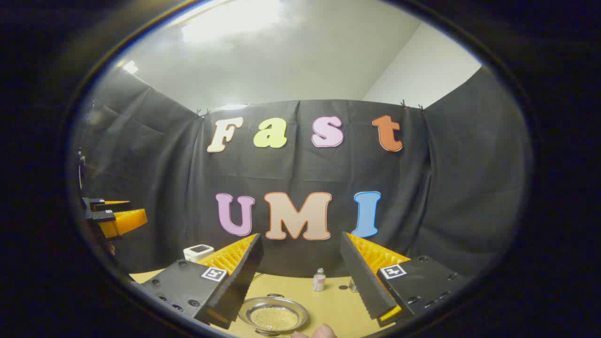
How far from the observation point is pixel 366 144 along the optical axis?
2.810ft

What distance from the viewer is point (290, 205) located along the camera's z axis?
81.4 cm

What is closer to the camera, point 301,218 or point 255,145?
point 301,218

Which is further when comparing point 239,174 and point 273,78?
point 273,78

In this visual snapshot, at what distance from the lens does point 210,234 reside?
81.4cm

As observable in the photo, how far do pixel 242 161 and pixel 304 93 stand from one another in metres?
2.150

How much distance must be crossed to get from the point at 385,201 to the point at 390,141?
1.450ft

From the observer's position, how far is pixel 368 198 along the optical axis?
78.4 centimetres

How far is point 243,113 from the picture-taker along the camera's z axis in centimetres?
104.3

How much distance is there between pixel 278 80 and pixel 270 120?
1.643m

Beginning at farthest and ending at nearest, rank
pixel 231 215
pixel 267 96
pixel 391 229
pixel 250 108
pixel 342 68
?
pixel 267 96 → pixel 342 68 → pixel 250 108 → pixel 231 215 → pixel 391 229

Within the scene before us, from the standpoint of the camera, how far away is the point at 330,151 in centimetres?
87.3

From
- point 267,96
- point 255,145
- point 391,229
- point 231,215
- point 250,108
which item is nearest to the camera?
point 391,229

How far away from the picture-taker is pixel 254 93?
227.4 cm

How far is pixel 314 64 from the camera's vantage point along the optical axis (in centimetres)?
165.5

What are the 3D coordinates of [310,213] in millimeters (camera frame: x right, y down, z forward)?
(51, 253, 792)

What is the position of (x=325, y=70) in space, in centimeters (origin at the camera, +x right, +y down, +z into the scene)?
(37.0, -176.6, 177.5)

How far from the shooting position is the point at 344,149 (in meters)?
0.867

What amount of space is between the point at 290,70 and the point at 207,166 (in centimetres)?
196.6

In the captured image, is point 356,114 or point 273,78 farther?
point 273,78

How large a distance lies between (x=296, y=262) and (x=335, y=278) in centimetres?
28.8

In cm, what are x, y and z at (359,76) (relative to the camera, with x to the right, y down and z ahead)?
(92.9, -174.5, 181.4)

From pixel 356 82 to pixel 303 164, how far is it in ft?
7.175
